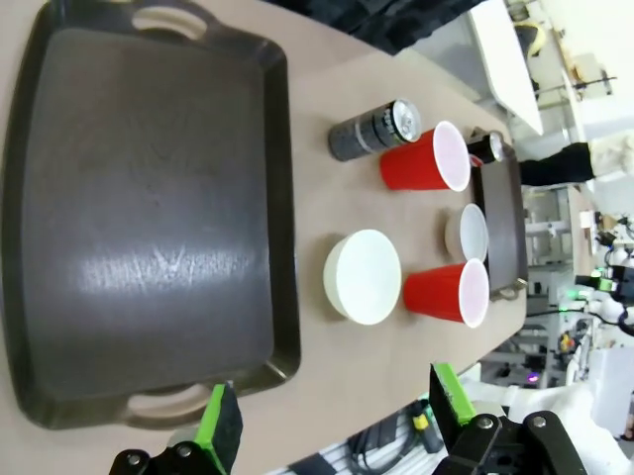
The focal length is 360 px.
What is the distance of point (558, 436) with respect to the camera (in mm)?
72

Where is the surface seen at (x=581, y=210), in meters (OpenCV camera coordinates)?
(1.695, -0.217, 1.776)

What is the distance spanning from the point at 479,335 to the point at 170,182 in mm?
669

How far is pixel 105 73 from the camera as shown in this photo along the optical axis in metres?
0.284

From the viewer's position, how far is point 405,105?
1.307 feet

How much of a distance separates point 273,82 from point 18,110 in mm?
290

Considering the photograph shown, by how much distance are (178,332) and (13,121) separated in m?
0.254

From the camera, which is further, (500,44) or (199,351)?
(500,44)

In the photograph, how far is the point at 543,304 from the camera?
6.757 ft

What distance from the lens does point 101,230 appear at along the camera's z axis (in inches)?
11.18

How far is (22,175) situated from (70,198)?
0.170 ft

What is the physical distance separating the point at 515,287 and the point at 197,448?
2.831 ft

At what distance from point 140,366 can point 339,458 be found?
1.802 feet

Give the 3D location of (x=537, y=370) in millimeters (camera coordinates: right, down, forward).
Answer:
(1630, 897, 2101)

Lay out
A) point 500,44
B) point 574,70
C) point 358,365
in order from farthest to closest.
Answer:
point 574,70, point 500,44, point 358,365

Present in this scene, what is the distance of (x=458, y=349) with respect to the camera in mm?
640

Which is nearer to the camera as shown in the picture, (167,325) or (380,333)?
(167,325)

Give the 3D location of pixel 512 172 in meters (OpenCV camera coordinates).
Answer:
(0.525, -0.188, 0.815)

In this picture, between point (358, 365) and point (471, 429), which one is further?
point (358, 365)

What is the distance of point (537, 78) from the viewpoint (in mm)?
3318

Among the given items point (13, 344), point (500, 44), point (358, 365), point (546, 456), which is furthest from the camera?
point (500, 44)

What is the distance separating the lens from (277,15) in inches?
16.56

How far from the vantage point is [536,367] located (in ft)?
6.925
